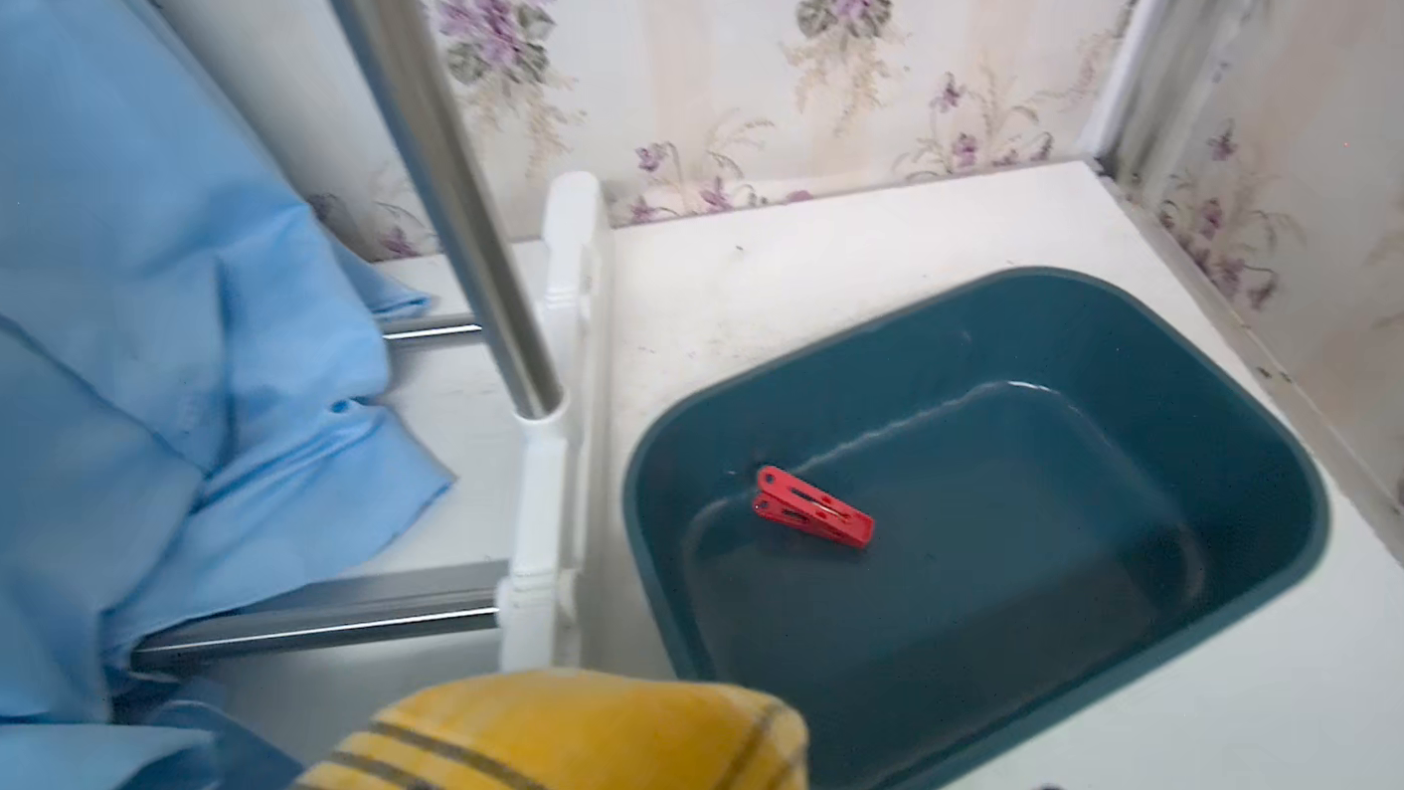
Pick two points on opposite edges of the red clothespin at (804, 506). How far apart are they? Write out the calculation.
True size ≈ 5.6 cm
Opposite edges: (759, 488), (872, 534)
Size in pixels = √((872 - 759)² + (534 - 488)²) = 122 px
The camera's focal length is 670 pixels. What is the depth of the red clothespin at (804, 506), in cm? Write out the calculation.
Distance = focal length × true size / size in pixels = 670 × 5.6 / 122 = 30.8 cm
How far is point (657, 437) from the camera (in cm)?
27.6
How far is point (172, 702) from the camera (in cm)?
25.1
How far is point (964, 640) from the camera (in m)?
0.284
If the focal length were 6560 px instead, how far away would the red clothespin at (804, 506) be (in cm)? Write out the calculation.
Distance = focal length × true size / size in pixels = 6560 × 5.6 / 122 = 301.1 cm
